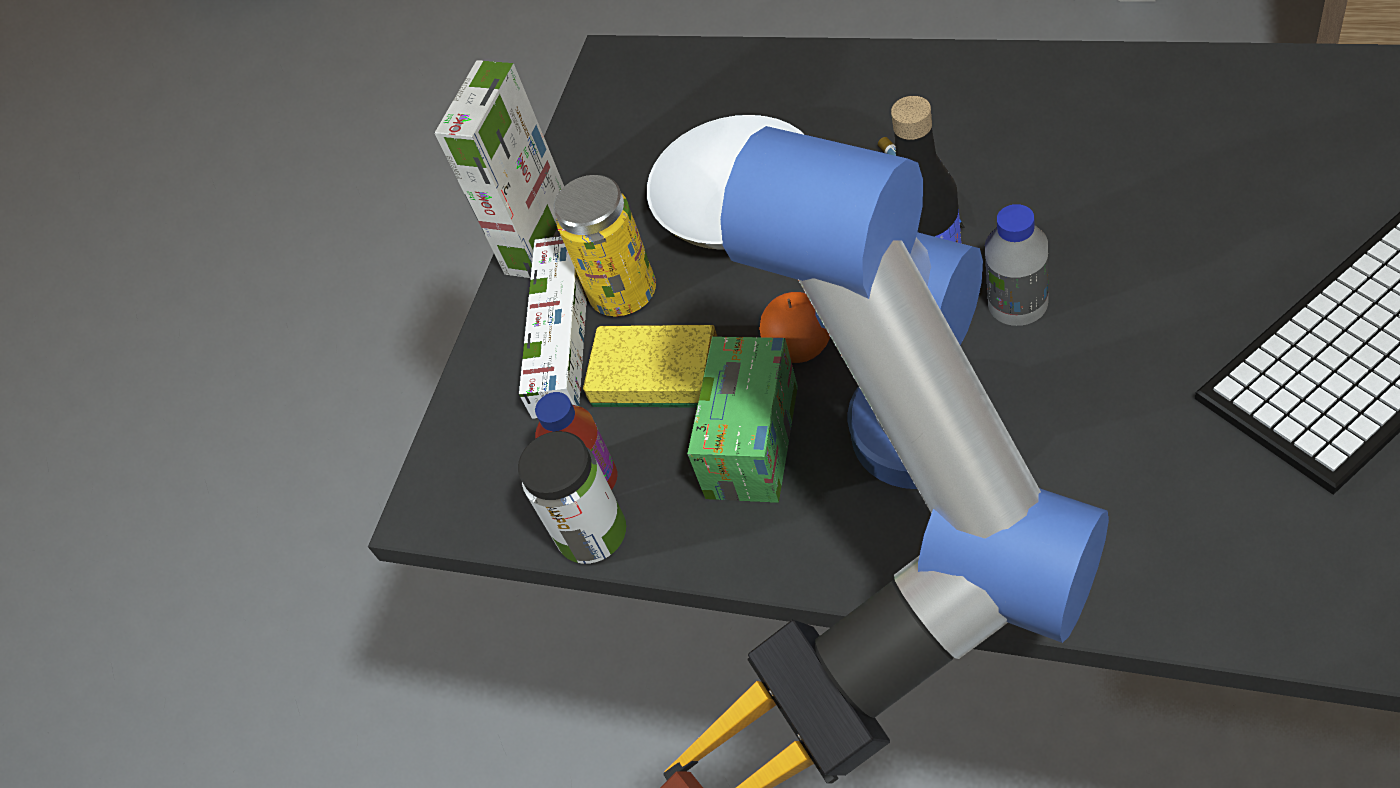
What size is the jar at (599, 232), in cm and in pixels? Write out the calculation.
Real size ≈ 13.8 cm
Endpoints: (577, 178), (631, 312)
Apparent size = √((631 - 577)² + (312 - 178)²) = 144 px
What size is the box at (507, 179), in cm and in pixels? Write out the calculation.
Real size ≈ 17.1 cm
Endpoints: (466, 78), (533, 243)
Apparent size = √((533 - 466)² + (243 - 78)²) = 178 px
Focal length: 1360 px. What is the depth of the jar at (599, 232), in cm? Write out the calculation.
Distance from the camera = focal length × real size / apparent size = 1360 × 13.8 / 144 = 130.3 cm
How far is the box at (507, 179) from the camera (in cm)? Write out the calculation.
Distance from the camera = focal length × real size / apparent size = 1360 × 17.1 / 178 = 130.7 cm
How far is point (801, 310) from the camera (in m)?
1.18
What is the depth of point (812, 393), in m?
1.20
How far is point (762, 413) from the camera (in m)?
1.10
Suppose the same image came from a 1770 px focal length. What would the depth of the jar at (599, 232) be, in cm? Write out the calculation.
Distance from the camera = focal length × real size / apparent size = 1770 × 13.8 / 144 = 169.6 cm
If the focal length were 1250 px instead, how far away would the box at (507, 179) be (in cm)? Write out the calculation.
Distance from the camera = focal length × real size / apparent size = 1250 × 17.1 / 178 = 120.1 cm
